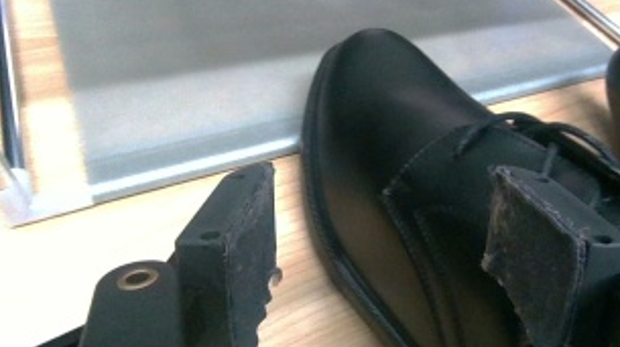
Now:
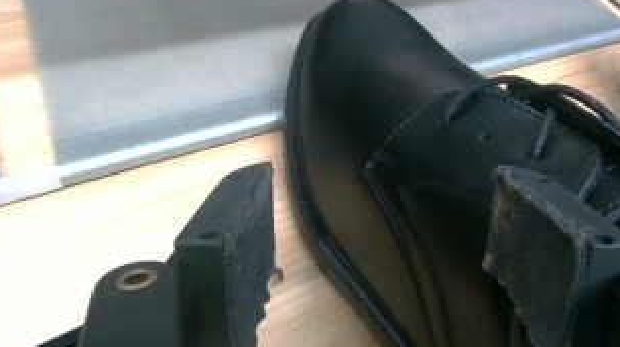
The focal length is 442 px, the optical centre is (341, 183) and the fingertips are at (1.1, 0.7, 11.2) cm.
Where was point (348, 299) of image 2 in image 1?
[362, 315]
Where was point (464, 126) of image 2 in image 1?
[475, 158]
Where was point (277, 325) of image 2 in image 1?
[293, 340]
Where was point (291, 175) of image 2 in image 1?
[309, 197]
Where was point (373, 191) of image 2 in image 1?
[389, 216]
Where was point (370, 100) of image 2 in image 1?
[388, 130]
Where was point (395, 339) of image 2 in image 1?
out of view
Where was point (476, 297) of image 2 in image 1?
[488, 314]
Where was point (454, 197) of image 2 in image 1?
[466, 222]
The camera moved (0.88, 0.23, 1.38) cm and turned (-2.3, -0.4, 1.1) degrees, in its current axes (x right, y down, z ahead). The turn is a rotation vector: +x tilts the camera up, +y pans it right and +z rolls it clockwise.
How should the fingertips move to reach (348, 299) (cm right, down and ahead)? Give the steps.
In image 1: (362, 315)
Lens distortion: small
Corrected for the turn = (362, 315) rotated by (2.3, 0.4, -1.1) degrees = (367, 295)
Shift in x = 367 − 348 = 19 px
Pixels from centre = 367 − 341 = 26 px
Depth = (focal length × move right − pixels from centre × move ahead) / shift = (442 × 0.88 − 26 × 1.38) / 19 = (388.96 − 35.88) / 19 = 353.08 / 19 = 18.6 cm
Right of the camera = (x − centre x) × depth / focal length = (348 − 341) × 18.6 / 442 = 0.3 cm
Down from the camera = (y − centre y) × depth / focal length = (299 − 183) × 18.6 / 442 = 4.9 cm
From the fingertips = (right, down, depth) − fingertips = (0.3, 4.9, 18.6) − (1.1, 0.7, 11.2) = (-0.8, 4.2, 7.4) cm
Between the fingers? no
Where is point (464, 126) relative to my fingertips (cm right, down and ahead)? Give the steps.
In image 1: (475, 158)
Lens distortion: small
Corrected for the turn = (475, 158) rotated by (2.3, 0.4, -1.1) degrees = (478, 137)
Shift in x = 478 − 464 = 14 px
Pixels from centre = 478 − 341 = 137 px
Depth = (focal length × move right − pixels from centre × move ahead) / shift = (442 × 0.88 − 137 × 1.38) / 14 = (388.96 − 189.06) / 14 = 199.9 / 14 = 14.3 cm
Right of the camera = (x − centre x) × depth / focal length = (464 − 341) × 14.3 / 442 = 4.0 cm
Down from the camera = (y − centre y) × depth / focal length = (126 − 183) × 14.3 / 442 = -1.8 cm
From the fingertips = (right, down, depth) − fingertips = (4.0, -1.8, 14.3) − (1.1, 0.7, 11.2) = (2.9, -2.5, 3.1) cm
Between the fingers? no
